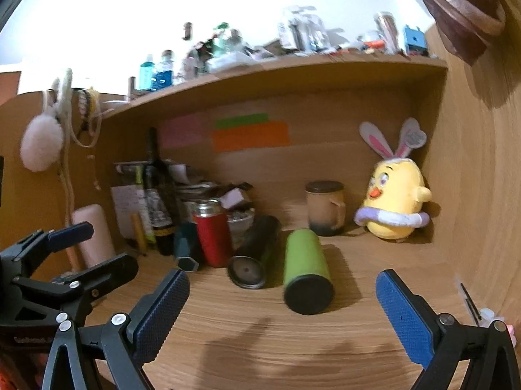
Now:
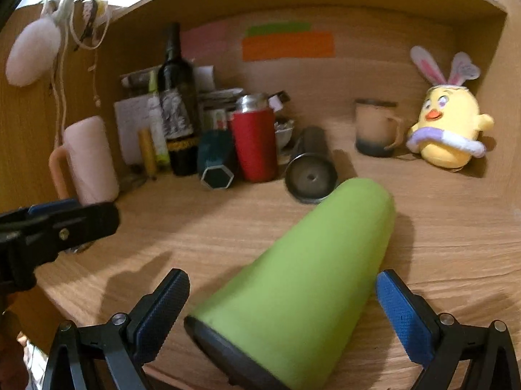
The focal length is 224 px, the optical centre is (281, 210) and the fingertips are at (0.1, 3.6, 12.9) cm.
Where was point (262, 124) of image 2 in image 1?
[217, 224]
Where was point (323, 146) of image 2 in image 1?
[263, 242]
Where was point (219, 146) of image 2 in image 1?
[188, 238]
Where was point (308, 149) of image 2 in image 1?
[245, 249]
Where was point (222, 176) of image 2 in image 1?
[189, 263]
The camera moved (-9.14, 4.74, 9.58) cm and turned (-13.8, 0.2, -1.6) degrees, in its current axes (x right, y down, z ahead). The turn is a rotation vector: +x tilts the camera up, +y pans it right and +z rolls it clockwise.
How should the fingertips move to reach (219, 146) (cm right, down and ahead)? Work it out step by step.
Match in image 1: (188, 238)
Lens distortion: too large to triangulate
Depth by eye ≈ 30.8 cm
Right of the camera ≈ -9.0 cm
Down from the camera ≈ -9.3 cm
Offset = (right, down, depth) − fingertips = (-9.0, -9.3, 30.8) − (0.1, 3.6, 12.9) = (-9.1, -12.9, 17.9) cm
Between the fingers? no
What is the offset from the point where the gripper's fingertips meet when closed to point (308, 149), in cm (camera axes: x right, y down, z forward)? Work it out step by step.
Match in image 1: (245, 249)
Lens distortion: small
With the camera's turn undone = (245, 249) rotated by (13.8, -0.2, 1.6) degrees = (244, 194)
Shift in x = 244 − 308 = -64 px
Pixels from centre = 244 − 281 = -37 px
Depth = (focal length × move right − pixels from centre × move ahead) ÷ shift = (224 × (-9.14) − (-37) × 9.58) ÷ (-64) = (-2047.36 − (-354.46)) ÷ (-64) = -1692.9 ÷ (-64) = 26.5 cm
Right of the camera ≈ 3.2 cm
Down from the camera ≈ -7.4 cm
Offset = (right, down, depth) − fingertips = (3.2, -7.4, 26.5) − (0.1, 3.6, 12.9) = (3.1, -11.0, 13.6) cm
Between the fingers? no
